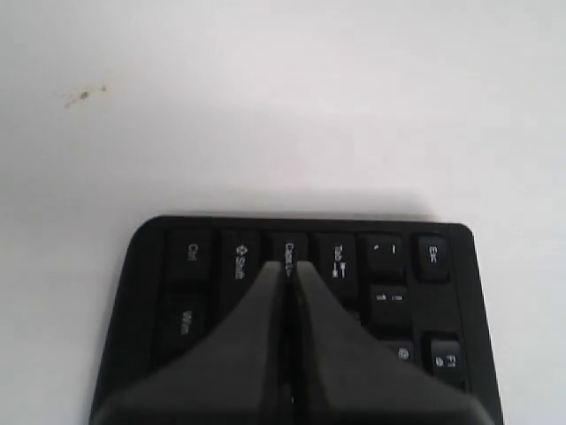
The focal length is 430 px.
What side-to-side motion aligns the claw with the keyboard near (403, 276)? (Unit: cm) Use signs: + is right.
Answer: 5
Depth estimate for the keyboard, please. (Unit: cm)
Answer: 17
